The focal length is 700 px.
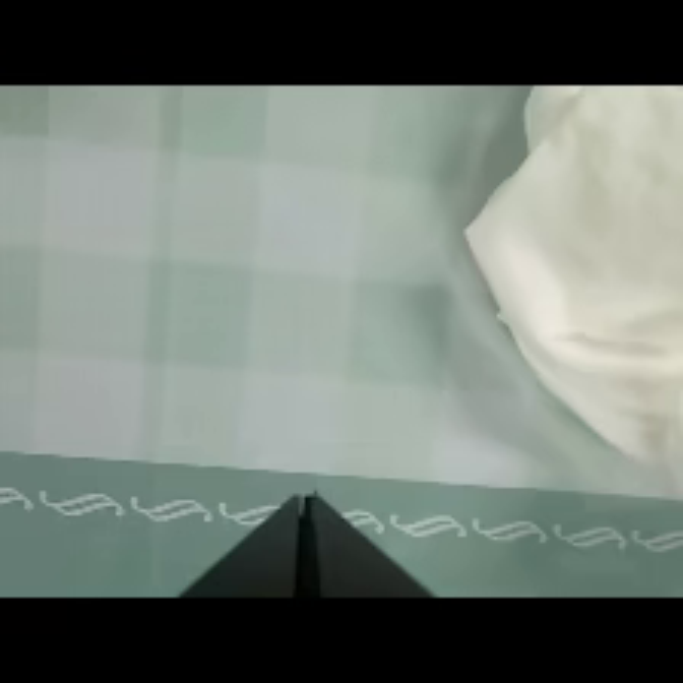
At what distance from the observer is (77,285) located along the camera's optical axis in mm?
272

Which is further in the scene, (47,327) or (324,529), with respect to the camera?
(47,327)

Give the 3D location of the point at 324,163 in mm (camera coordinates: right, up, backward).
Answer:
(11, 84, -272)

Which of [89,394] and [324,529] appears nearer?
[324,529]

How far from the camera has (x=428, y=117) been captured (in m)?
0.272

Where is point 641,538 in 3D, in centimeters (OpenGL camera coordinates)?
(15.1, -6.9, -30.6)

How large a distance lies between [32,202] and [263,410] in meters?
0.120

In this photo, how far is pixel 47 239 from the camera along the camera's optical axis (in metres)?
0.268

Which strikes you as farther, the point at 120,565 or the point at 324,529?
the point at 120,565

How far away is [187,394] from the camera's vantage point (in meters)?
0.282

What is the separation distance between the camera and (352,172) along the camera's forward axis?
273 mm

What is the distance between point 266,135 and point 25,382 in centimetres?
13.5

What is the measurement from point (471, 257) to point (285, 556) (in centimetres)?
17.5

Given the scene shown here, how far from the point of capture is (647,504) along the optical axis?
0.999ft

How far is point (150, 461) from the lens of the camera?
285mm

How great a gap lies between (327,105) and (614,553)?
22.5 centimetres

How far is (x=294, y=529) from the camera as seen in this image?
0.169 metres

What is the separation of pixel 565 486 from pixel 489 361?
0.065 m

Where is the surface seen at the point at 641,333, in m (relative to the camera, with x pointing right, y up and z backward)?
(0.137, 0.018, -0.278)

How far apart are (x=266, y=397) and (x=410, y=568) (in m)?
0.097

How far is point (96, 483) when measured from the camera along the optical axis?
0.284 meters
